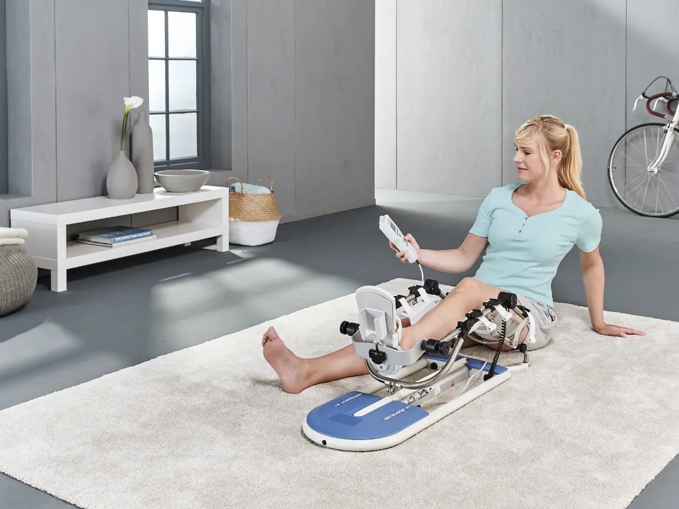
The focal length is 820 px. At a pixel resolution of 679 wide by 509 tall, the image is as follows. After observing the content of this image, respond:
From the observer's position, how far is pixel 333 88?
6863mm

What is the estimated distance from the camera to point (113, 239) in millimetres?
4552

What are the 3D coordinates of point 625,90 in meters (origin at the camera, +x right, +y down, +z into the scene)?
(2.40, -1.38, 6.91)

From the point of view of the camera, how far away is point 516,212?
310 cm

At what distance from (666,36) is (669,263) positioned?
253cm

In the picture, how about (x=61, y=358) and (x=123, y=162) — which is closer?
(x=61, y=358)

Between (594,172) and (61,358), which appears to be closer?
(61,358)

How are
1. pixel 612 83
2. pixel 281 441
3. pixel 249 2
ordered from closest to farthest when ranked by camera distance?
pixel 281 441
pixel 249 2
pixel 612 83

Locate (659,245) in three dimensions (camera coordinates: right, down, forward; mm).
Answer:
(2154, -59, 5521)

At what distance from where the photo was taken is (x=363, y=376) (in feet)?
9.68

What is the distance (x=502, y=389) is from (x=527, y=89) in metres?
5.17

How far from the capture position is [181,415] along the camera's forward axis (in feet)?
8.54

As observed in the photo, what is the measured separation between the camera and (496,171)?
25.7 ft

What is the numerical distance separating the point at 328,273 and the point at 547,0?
3917 mm

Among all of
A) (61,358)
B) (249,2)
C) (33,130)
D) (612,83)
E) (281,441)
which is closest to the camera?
(281,441)

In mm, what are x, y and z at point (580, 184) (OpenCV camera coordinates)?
(927, -270, 3159)

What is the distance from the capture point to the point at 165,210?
5.43m

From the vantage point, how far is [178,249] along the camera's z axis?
5.38 m

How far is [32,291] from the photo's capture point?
12.5 ft

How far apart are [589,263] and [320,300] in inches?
57.0

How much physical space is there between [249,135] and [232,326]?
2688mm

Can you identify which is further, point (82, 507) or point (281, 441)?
point (281, 441)

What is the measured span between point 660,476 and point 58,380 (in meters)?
2.03
